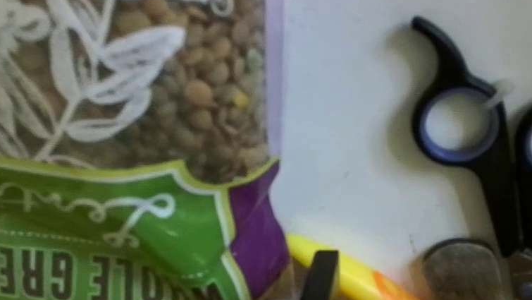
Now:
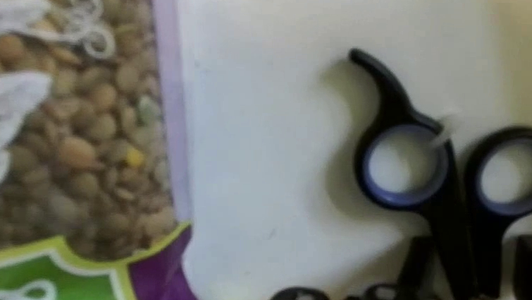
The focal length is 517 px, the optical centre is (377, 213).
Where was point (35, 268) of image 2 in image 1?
[161, 184]
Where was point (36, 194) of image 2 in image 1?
[165, 124]
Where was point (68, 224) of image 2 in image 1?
[186, 151]
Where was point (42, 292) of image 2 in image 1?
[165, 203]
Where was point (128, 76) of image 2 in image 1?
[241, 31]
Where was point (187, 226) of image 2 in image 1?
[276, 161]
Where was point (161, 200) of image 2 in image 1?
[258, 137]
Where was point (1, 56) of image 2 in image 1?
[150, 12]
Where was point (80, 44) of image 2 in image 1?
[208, 3]
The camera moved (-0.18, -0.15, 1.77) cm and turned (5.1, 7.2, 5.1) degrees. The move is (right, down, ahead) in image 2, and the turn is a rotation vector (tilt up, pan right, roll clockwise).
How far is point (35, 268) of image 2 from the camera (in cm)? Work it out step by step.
Match in image 1: (161, 184)
Lens distortion: small
With the camera's turn undone = (161, 184) rotated by (-5.1, -7.2, -5.1) degrees = (80, 253)
Shift in x = 80 − 35 = 45 px
Pixels from centre = 80 − 377 = -297 px
Depth = (focal length × move right − pixels from centre × move ahead) ÷ shift = (517 × (-0.18) − (-297) × 1.77) ÷ 45 = (-93.06 − (-525.69)) ÷ 45 = 432.63 ÷ 45 = 9.6 cm
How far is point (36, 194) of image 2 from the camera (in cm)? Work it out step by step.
Match in image 1: (165, 124)
Lens distortion: small
With the camera's turn undone = (165, 124) rotated by (-5.1, -7.2, -5.1) degrees = (82, 190)
Shift in x = 82 − 36 = 46 px
Pixels from centre = 82 − 377 = -295 px
Depth = (focal length × move right − pixels from centre × move ahead) ÷ shift = (517 × (-0.18) − (-295) × 1.77) ÷ 46 = (-93.06 − (-522.15)) ÷ 46 = 429.09 ÷ 46 = 9.3 cm
